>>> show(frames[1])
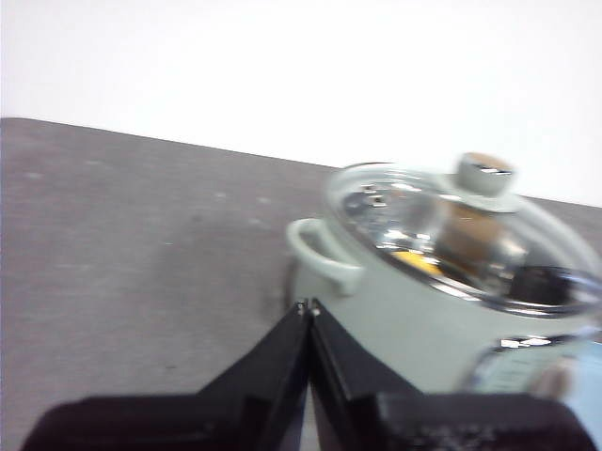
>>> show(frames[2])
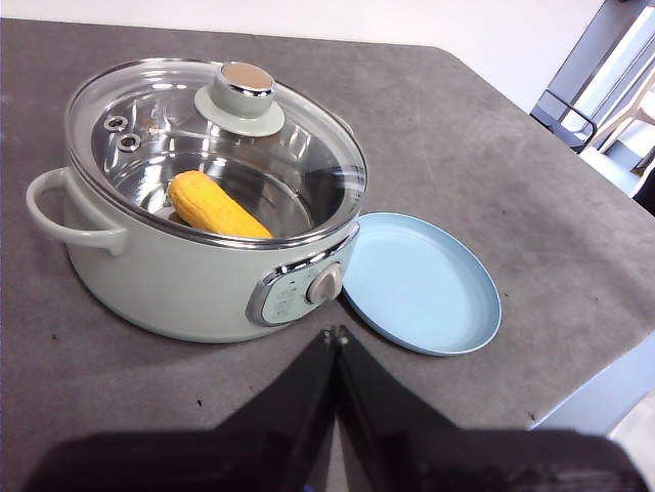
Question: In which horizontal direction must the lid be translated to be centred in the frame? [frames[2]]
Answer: right

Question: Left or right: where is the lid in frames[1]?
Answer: right

